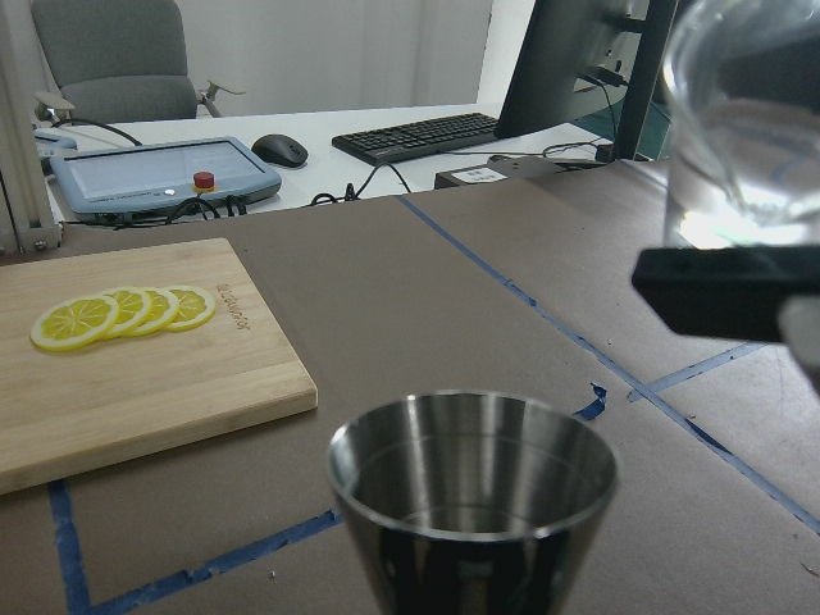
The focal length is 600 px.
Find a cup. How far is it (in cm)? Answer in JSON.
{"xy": [474, 496], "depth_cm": 16.7}
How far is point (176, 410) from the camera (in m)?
0.37
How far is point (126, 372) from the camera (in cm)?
39.5
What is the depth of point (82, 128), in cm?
108.1
